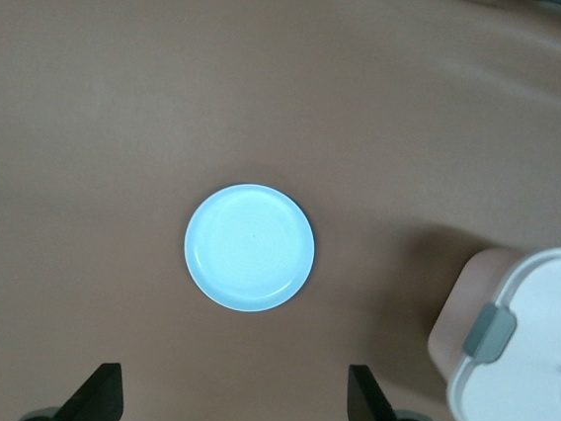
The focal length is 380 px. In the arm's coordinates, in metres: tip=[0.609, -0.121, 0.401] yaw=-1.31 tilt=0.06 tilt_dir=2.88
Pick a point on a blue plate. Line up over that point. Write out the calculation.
Blue plate: pixel (249, 248)
Spot straight below the gripper: (260, 245)
Offset right in the image ≈ -0.016 m
Offset up in the image ≈ -0.004 m
Image right, in the arm's axes = (cos(yaw), sin(yaw)) = (cos(-1.31), sin(-1.31)) = (0.258, -0.966)
Image up, in the arm's axes = (-sin(yaw), cos(yaw)) = (0.966, 0.258)
Move = offset right * image right + offset up * image up = -0.016 * (0.258, -0.966) + (-0.004) * (0.966, 0.258) = (-0.008, 0.014) m
New position = tip + move = (0.609, -0.121) + (-0.008, 0.014) = (0.601, -0.107) m
Length of the move = sqrt((-0.008)^2 + 0.014^2) = 0.016 m
Lined up before the move (within 0.02 m)? 0.016 < 0.02, so yes
